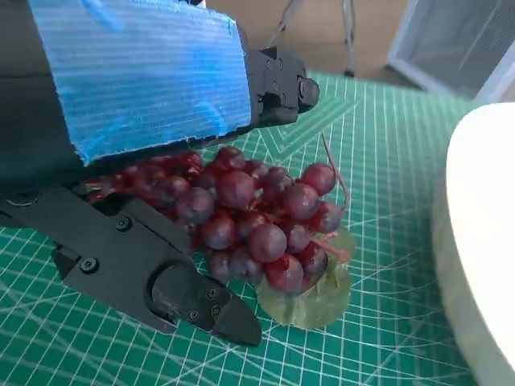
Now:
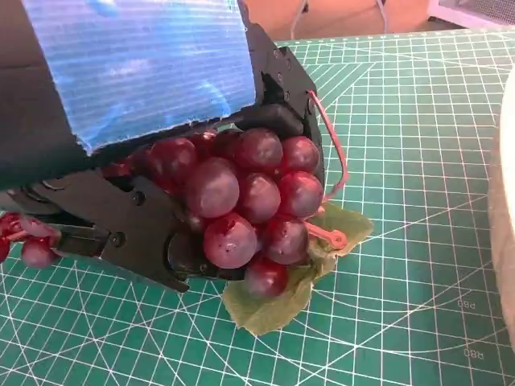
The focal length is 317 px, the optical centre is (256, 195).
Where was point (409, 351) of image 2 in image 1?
[379, 291]
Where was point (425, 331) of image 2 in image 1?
[388, 282]
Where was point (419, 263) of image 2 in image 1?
[386, 243]
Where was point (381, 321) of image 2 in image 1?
[362, 274]
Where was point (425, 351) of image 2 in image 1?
[388, 292]
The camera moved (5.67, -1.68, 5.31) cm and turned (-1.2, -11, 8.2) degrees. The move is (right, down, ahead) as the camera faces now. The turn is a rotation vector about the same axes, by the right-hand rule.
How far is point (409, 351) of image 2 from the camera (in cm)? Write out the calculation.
Same point in image 1: (379, 291)
Lens distortion: small
Corrected for the turn = (379, 291) rotated by (1.2, 11, -8.2) degrees = (468, 269)
Shift in y = 269 - 351 = -82 px
Pixels from centre = 269 - 195 = 74 px
Depth = (focal length * move down - pixels from centre * move ahead) / shift = (317 * (-1.68) - 74 * 5.31) / (-82) = (-532.56 - 392.94) / (-82) = -925.5 / (-82) = 11.3 cm
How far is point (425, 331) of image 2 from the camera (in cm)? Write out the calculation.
Same point in image 1: (388, 282)
Lens distortion: small
Corrected for the turn = (388, 282) rotated by (1.2, 11, -8.2) degrees = (478, 258)
Shift in y = 258 - 331 = -73 px
Pixels from centre = 258 - 195 = 63 px
Depth = (focal length * move down - pixels from centre * move ahead) / shift = (317 * (-1.68) - 63 * 5.31) / (-73) = (-532.56 - 334.53) / (-73) = -867.09 / (-73) = 11.9 cm
